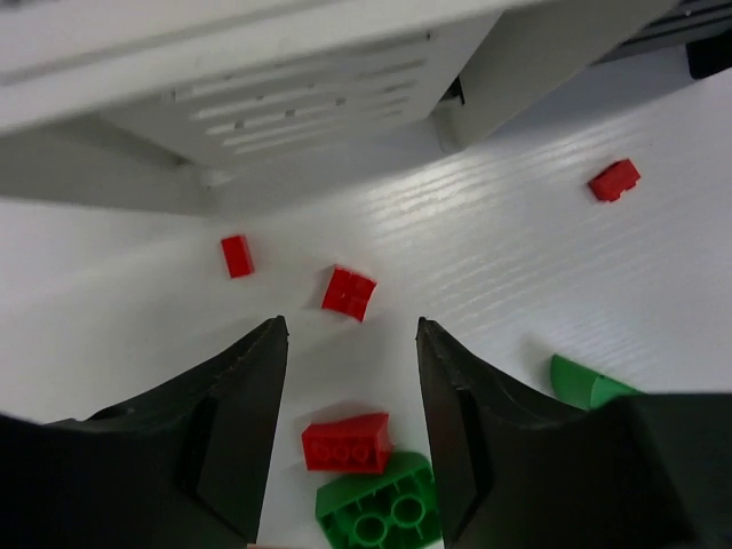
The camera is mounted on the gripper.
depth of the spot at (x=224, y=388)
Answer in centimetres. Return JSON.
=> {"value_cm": 9}
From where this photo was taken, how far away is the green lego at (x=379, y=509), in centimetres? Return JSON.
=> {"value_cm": 17}
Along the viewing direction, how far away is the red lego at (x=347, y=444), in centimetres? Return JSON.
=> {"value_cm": 17}
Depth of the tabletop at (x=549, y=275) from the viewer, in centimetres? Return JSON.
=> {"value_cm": 19}
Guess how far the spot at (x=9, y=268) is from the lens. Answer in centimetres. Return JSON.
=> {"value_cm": 17}
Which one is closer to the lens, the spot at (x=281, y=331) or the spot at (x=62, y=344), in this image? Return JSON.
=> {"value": "spot at (x=281, y=331)"}
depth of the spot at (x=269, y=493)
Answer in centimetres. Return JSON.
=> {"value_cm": 19}
